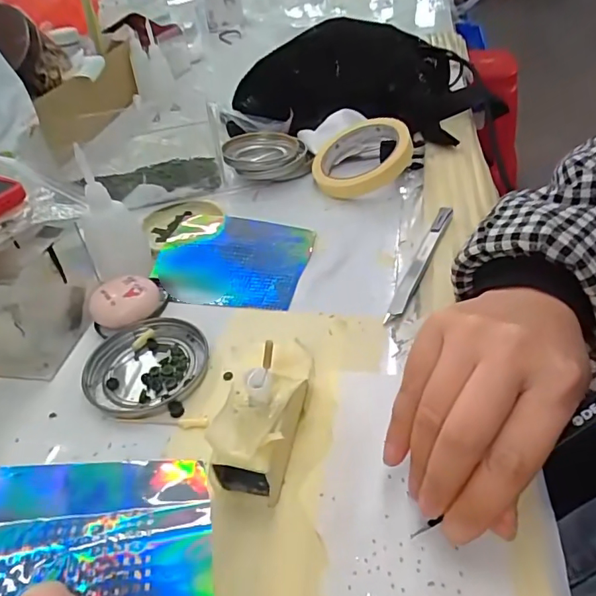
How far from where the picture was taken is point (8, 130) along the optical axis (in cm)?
45.4

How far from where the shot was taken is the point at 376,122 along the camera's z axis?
1.593ft

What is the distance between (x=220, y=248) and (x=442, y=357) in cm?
23.8

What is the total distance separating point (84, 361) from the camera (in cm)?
32.7

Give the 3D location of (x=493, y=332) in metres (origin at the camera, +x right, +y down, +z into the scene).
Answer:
(0.084, 0.015, 0.207)

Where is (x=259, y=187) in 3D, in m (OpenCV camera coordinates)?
(-0.040, -0.114, 0.495)

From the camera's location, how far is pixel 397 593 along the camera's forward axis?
207mm

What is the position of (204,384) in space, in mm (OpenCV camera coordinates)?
(-59, 55, 304)

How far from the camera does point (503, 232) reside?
0.887 feet

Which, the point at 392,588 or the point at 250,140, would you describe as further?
the point at 250,140

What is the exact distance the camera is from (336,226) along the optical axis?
42.8cm

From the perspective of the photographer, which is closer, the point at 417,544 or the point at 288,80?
the point at 417,544

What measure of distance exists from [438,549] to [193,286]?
25.4cm

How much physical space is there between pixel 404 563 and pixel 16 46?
0.643m

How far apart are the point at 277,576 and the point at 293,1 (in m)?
1.803

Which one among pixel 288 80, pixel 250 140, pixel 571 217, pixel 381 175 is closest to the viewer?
pixel 571 217

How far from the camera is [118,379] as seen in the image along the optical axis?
1.031 ft

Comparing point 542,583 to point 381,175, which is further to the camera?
point 381,175

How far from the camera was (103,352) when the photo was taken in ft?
1.083

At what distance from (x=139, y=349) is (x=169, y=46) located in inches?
28.10

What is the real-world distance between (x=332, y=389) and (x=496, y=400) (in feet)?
0.379

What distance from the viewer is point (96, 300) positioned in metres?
0.347

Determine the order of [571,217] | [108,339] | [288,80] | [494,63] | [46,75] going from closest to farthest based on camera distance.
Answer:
[571,217]
[108,339]
[46,75]
[288,80]
[494,63]
